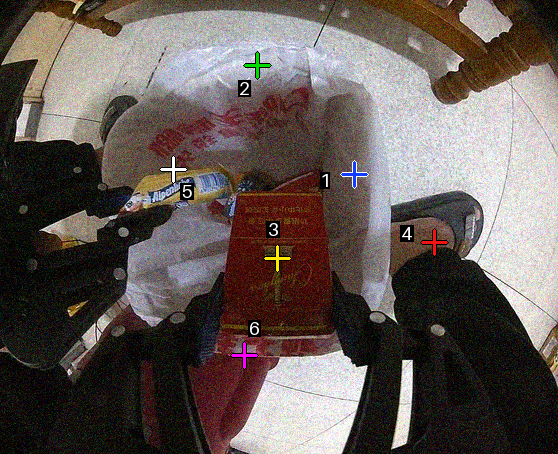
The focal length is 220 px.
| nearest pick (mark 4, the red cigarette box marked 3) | the red cigarette box marked 3 |
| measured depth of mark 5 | 22.2 cm |
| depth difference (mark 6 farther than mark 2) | 4.8 cm |
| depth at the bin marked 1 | 12.6 cm |
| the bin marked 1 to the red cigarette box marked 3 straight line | 7.0 cm |
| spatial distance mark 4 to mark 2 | 28.0 cm |
